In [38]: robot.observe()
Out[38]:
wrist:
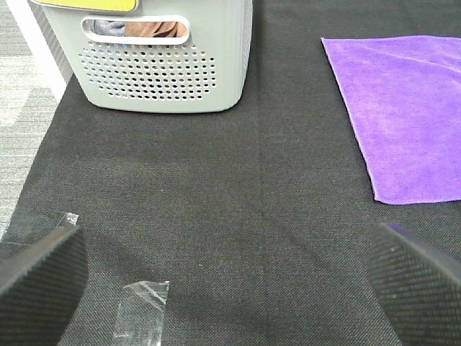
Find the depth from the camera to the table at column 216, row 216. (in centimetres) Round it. Approx. 40 cm.
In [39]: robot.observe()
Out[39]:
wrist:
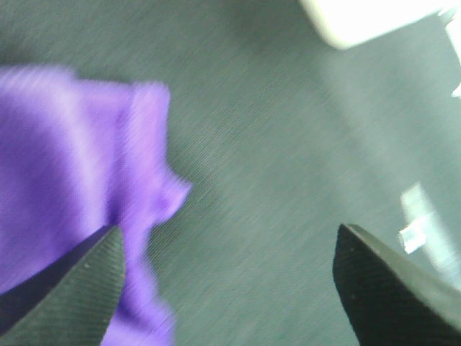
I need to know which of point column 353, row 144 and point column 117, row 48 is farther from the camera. Point column 353, row 144.
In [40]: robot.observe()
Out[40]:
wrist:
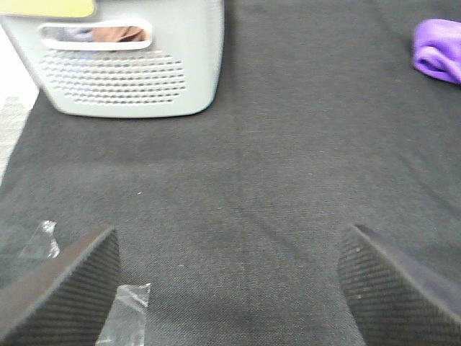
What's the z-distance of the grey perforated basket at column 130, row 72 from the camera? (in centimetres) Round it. Approx. 44 cm.
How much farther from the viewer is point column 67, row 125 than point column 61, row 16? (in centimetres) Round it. Approx. 14 cm.
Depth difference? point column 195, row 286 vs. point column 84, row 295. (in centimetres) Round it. Approx. 26 cm.
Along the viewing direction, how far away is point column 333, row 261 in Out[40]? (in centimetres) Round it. Approx. 37 cm.
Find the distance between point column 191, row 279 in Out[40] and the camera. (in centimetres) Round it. Approx. 36 cm.
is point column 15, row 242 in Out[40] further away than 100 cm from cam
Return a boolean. False
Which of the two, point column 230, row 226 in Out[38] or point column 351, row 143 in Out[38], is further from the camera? Point column 351, row 143 in Out[38].
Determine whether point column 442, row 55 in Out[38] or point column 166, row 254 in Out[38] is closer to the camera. Point column 166, row 254 in Out[38].
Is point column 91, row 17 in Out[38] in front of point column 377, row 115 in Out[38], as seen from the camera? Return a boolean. True
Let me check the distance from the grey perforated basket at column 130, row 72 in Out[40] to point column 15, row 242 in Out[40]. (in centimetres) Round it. Approx. 23 cm.
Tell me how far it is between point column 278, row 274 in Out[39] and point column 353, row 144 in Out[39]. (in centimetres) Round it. Approx. 18 cm.
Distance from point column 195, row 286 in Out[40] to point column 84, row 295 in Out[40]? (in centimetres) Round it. Approx. 28 cm.
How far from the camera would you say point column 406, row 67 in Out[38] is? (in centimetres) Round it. Approx. 56 cm.
